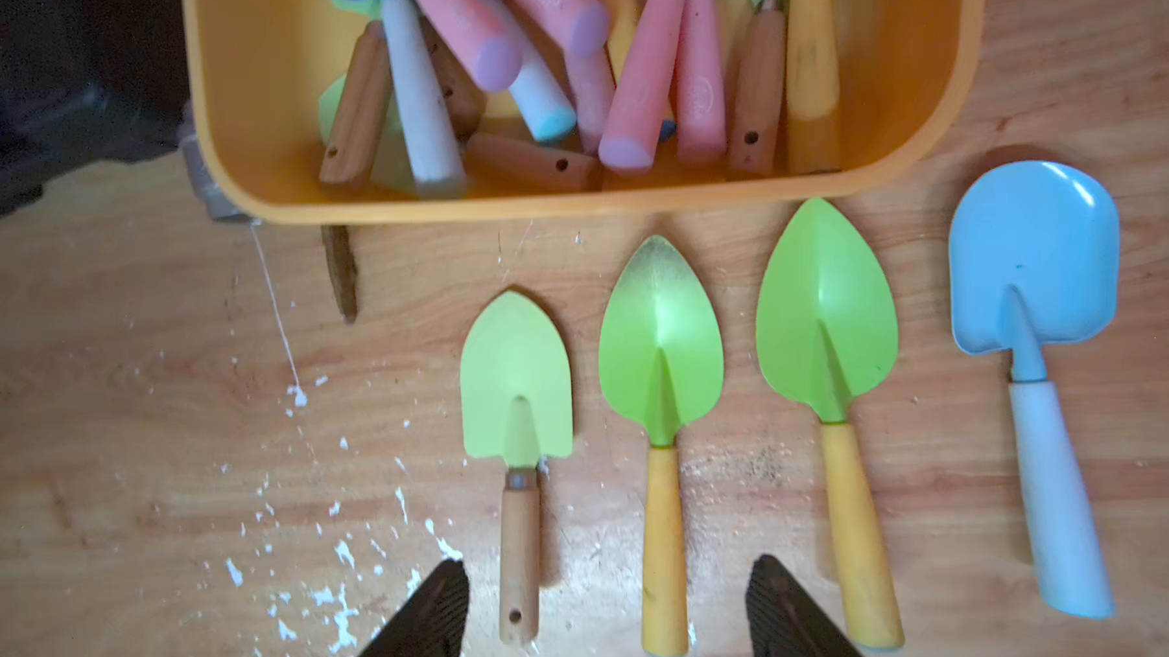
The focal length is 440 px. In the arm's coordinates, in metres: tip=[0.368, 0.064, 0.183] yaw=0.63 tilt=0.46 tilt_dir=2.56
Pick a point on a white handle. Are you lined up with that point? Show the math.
White handle: at (1074, 582)
Spot straight below the gripper: (658, 419)
Gap right in the picture ≈ 0.197 m
Gap up in the picture ≈ -0.061 m
Picture right, in the arm's axes = (cos(yaw), sin(yaw)) = (cos(0.63), sin(0.63)) = (0.808, 0.589)
Picture up, in the arm's axes = (-sin(yaw), cos(yaw)) = (-0.589, 0.808)
Move = gap right × picture right + gap up × picture up = 0.197 × (0.808, 0.589) + (-0.061) × (-0.589, 0.808) = (0.195, 0.067) m
Target = tip + move = (0.368, 0.064) + (0.195, 0.067) = (0.563, 0.131) m
Length of the move = √(0.195² + 0.067²) = 0.206 m
Lined up (within 0.02 m)? 0.206 ≥ 0.02, so no
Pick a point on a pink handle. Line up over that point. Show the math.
Pink handle: at (633, 126)
Spot straight below the gripper: (658, 419)
Gap right in the picture ≈ -0.009 m
Gap up in the picture ≈ 0.133 m
Picture right, in the arm's axes = (cos(yaw), sin(yaw)) = (cos(0.63), sin(0.63)) = (0.808, 0.589)
Picture up, in the arm's axes = (-sin(yaw), cos(yaw)) = (-0.589, 0.808)
Move = gap right × picture right + gap up × picture up = -0.009 × (0.808, 0.589) + 0.133 × (-0.589, 0.808) = (-0.086, 0.102) m
Target = tip + move = (0.368, 0.064) + (-0.086, 0.102) = (0.282, 0.166) m
Length of the move = √((-0.086)² + 0.102²) = 0.133 m
Lined up already (within 0.02 m)? 0.133 ≥ 0.02, so no
